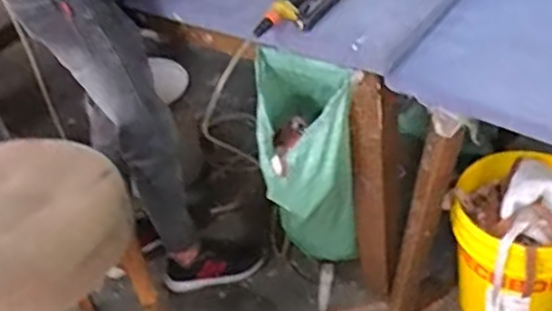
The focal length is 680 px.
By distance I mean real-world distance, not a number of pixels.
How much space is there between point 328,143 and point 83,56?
57.8cm

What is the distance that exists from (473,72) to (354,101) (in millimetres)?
250

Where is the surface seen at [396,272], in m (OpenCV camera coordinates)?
(0.295, 0.287, 1.636)

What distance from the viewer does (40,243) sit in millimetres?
1302

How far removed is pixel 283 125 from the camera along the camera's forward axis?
1.698 meters

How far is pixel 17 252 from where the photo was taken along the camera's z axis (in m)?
1.292

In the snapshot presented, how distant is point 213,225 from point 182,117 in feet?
1.272

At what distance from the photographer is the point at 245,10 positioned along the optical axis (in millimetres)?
1603

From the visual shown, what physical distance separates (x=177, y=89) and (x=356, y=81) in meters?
0.761

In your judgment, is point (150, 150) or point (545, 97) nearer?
point (545, 97)

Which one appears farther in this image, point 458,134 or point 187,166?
point 187,166

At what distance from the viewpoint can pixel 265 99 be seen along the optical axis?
1.523 meters

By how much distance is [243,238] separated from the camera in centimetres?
194.5

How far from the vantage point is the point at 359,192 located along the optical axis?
1570mm

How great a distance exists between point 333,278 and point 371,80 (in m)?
0.734

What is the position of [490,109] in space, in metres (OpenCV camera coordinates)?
(0.421, -0.090, 1.294)

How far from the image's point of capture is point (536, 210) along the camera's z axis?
1444 mm

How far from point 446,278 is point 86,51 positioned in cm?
109.6

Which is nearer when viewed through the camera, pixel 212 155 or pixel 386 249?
pixel 386 249

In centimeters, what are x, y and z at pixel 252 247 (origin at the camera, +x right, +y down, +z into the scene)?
(-6.5, 26.3, 195.0)

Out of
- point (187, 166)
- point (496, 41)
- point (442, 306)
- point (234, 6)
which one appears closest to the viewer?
point (496, 41)

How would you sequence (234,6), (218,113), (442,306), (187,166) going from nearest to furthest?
(234,6), (442,306), (187,166), (218,113)

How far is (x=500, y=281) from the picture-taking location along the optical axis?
4.827 feet
